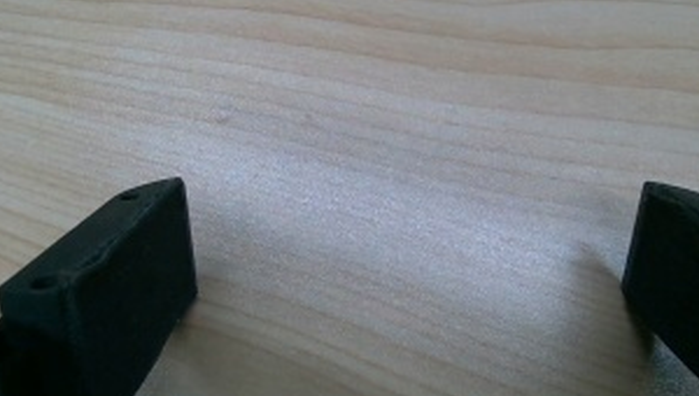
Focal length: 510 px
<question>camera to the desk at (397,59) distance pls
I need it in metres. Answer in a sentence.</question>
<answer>From where the picture was taken, the desk at (397,59) is about 0.125 metres away.</answer>
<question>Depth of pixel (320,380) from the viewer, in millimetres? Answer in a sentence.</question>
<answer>The estimated depth of pixel (320,380) from the camera is 94 millimetres.</answer>
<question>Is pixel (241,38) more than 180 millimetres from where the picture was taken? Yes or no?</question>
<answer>No</answer>
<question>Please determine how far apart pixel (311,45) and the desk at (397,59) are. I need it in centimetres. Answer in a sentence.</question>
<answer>The estimated distance from the desk at (397,59) to pixel (311,45) is 2.2 centimetres.</answer>
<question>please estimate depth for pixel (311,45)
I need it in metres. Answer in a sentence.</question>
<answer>The estimated depth of pixel (311,45) from the camera is 0.128 metres.</answer>
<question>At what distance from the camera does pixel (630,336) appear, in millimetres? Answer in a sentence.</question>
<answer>Seen from the camera, pixel (630,336) lies at a depth of 95 millimetres.</answer>
